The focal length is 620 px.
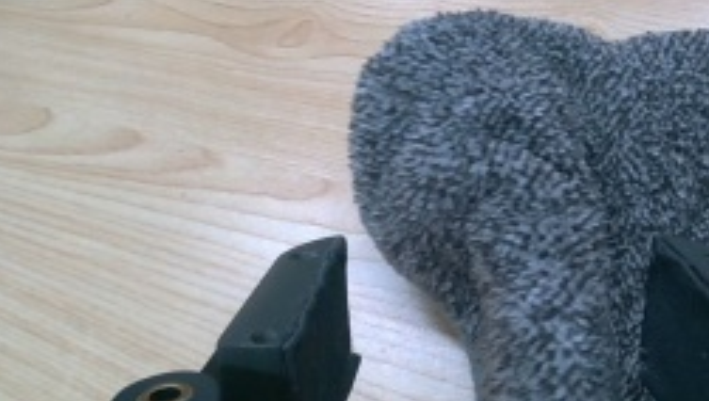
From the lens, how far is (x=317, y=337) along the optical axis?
3.21 inches

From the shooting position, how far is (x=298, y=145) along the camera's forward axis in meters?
0.21

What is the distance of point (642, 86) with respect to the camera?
0.13 metres

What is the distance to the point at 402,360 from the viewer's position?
157mm

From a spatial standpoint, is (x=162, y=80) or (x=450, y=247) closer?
(x=450, y=247)

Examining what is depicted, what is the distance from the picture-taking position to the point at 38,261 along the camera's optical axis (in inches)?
8.85

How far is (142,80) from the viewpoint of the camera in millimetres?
257

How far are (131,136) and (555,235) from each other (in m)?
0.19

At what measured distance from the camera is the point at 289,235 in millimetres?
192

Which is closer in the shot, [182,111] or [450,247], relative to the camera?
[450,247]

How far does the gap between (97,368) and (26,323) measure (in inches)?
1.43

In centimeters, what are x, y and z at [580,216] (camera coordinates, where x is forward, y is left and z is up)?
(9.1, -3.5, -0.2)

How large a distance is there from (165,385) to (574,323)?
5.1 centimetres

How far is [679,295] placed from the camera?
0.08m

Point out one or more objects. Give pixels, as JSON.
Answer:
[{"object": "grey sock", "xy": [572, 190]}]

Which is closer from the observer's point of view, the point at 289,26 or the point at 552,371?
the point at 552,371

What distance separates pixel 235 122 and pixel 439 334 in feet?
0.37

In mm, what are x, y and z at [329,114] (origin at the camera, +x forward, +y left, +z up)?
(213, 8, 29)
